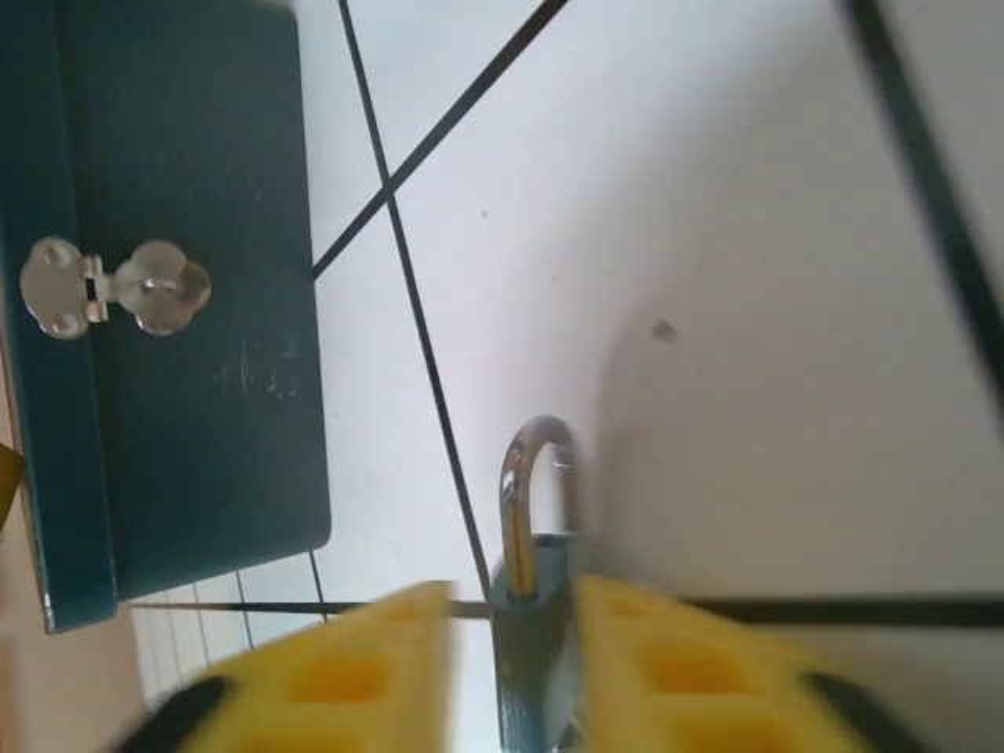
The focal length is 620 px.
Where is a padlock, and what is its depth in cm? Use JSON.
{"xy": [531, 587], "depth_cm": 9.8}
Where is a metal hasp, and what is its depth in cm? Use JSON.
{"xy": [159, 286], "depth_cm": 15.0}
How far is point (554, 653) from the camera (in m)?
0.096
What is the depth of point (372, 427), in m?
0.168
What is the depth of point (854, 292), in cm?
7.2
